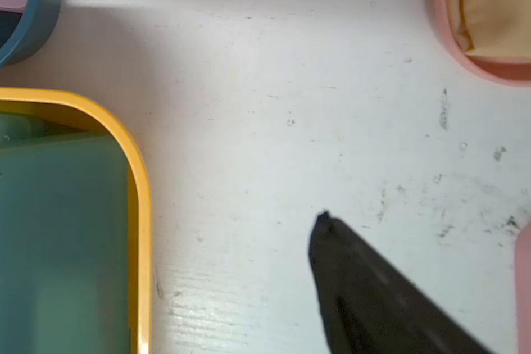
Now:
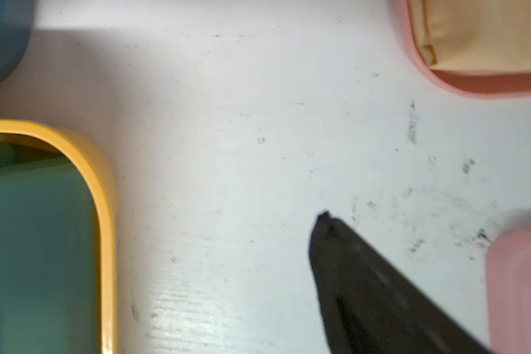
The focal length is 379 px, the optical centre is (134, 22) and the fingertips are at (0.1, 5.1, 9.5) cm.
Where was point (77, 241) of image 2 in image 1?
[114, 212]
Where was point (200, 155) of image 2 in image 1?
[229, 135]
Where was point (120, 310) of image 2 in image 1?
[152, 285]
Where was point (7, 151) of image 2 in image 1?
[39, 124]
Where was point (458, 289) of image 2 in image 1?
[486, 274]
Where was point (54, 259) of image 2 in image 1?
[92, 229]
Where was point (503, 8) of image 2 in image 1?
out of view
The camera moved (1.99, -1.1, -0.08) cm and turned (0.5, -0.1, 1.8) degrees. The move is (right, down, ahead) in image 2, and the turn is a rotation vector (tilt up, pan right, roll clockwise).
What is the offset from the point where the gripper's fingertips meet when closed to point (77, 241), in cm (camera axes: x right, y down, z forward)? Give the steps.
Match in image 1: (114, 212)
Lens distortion: small
With the camera's turn undone = (114, 212) rotated by (-0.5, 0.1, -1.8) degrees = (121, 217)
Shift in x = 121 - 77 = 44 px
Pixels from centre = 121 - 134 = -13 px
Depth = (focal length * move right - pixels from centre * move ahead) / shift = (379 * 1.99 - (-13) * (-0.08)) / 44 = (754.21 - 1.04) / 44 = 753.17 / 44 = 17.1 cm
Right of the camera: about -2.6 cm
Down from the camera: about 9.2 cm
Offset = (right, down, depth) - fingertips = (-2.6, 9.2, 17.1) - (0.1, 5.1, 9.5) = (-2.7, 4.1, 7.6) cm
Between the fingers? no
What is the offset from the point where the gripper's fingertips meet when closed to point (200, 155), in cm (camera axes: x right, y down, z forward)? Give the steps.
Match in image 1: (229, 135)
Lens distortion: small
With the camera's turn undone = (229, 135) rotated by (-0.5, 0.1, -1.8) degrees = (234, 136)
Shift in x = 234 - 200 = 34 px
Pixels from centre = 234 - 134 = 100 px
Depth = (focal length * move right - pixels from centre * move ahead) / shift = (379 * 1.99 - 100 * (-0.08)) / 34 = (754.21 - (-8)) / 34 = 762.21 / 34 = 22.4 cm
Right of the camera: about 3.9 cm
Down from the camera: about 7.3 cm
Offset = (right, down, depth) - fingertips = (3.9, 7.3, 22.4) - (0.1, 5.1, 9.5) = (3.8, 2.2, 12.9) cm
Between the fingers? no
